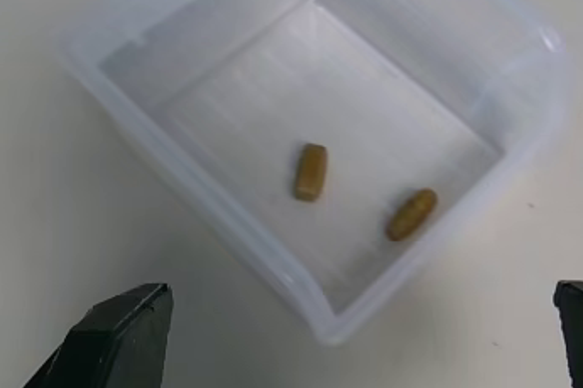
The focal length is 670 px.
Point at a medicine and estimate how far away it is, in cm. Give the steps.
Location: (418, 208)
Opposite edges: (389, 238), (434, 192)
Span in pixels = √((434 − 389)² + (238 − 192)²) = 64 px
Real span ≈ 2.0 cm
Distance = focal length × real span ÷ span in pixels = 670 × 2.0 ÷ 64 = 20.9 cm
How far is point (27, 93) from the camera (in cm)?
21.8
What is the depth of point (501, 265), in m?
0.200
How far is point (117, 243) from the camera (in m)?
0.199
